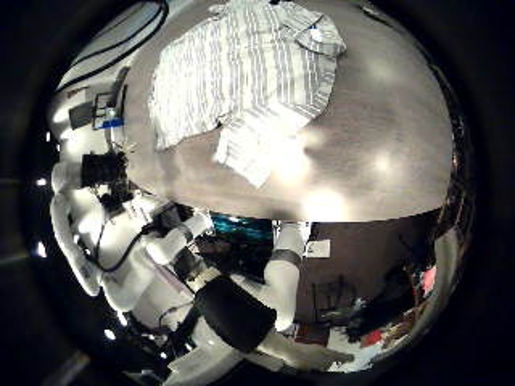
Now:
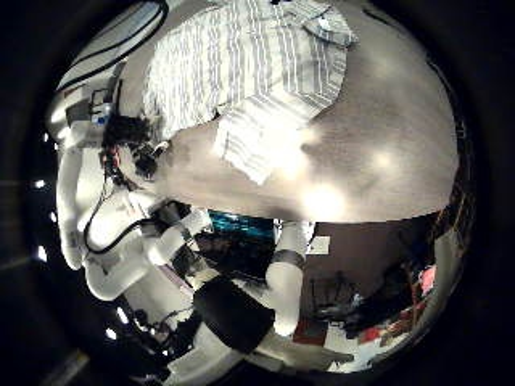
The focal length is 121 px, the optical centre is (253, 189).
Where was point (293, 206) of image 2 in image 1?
[291, 208]
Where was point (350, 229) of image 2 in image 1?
[350, 232]
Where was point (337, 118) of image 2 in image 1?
[329, 124]
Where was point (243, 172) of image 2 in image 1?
[243, 177]
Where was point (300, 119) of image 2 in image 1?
[293, 128]
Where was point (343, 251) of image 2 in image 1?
[344, 255]
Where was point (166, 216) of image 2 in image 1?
[169, 220]
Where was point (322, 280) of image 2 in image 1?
[323, 284]
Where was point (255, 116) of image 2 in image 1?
[253, 126]
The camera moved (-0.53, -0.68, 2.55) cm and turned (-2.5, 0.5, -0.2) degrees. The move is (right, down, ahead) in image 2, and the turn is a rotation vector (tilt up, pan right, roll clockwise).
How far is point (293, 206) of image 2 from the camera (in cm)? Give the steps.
Same point in image 1: (291, 208)
Lens distortion: small
With the camera's turn undone = (291, 208) rotated by (2.5, -0.5, 0.2) degrees = (290, 203)
Disparity in x = 290 - 293 = -3 px, too small to triangulate
Depth ≈ 28.4 cm
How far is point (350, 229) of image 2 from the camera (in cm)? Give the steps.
Same point in image 1: (350, 232)
Lens distortion: too large to triangulate
Depth ≈ 97.9 cm
